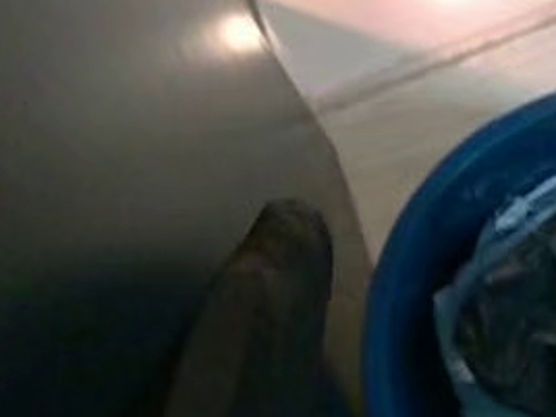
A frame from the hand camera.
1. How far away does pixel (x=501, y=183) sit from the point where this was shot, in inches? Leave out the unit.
19.8
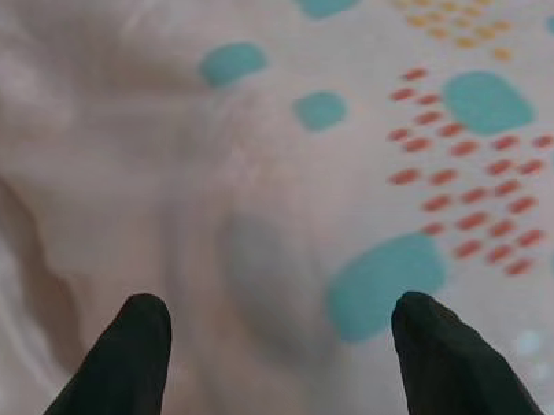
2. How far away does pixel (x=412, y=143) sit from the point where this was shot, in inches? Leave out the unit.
6.8
